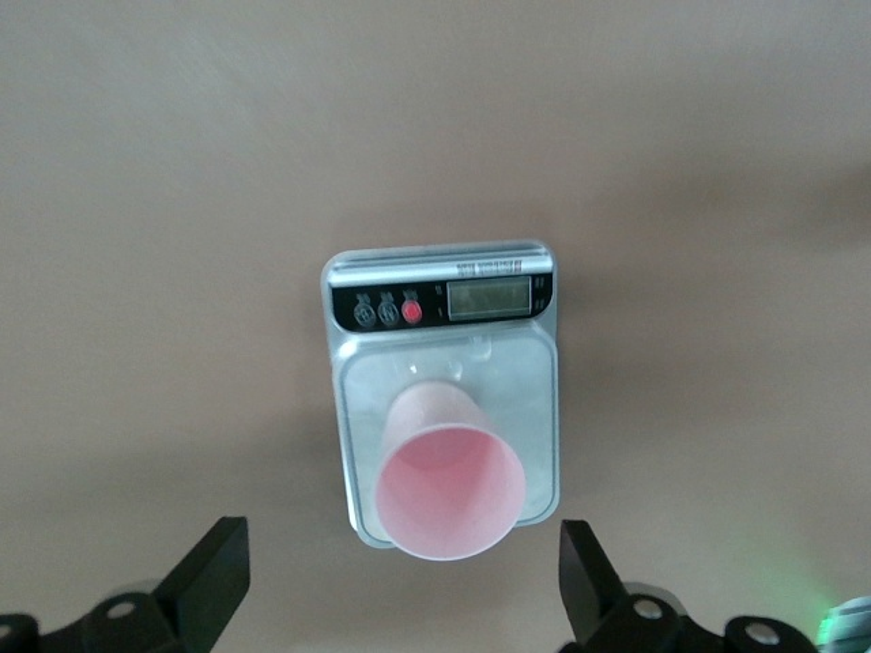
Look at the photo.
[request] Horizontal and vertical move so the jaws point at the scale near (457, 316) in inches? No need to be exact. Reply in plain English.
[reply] Getting the TCP in line with the scale near (457, 316) takes 1 inch right and 2 inches up.
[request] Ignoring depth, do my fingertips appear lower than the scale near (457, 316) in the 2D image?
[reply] Yes.
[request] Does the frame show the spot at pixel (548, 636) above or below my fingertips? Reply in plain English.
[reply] The spot at pixel (548, 636) appears below the fingertips in the frame.
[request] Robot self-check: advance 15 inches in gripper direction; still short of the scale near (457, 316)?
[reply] no
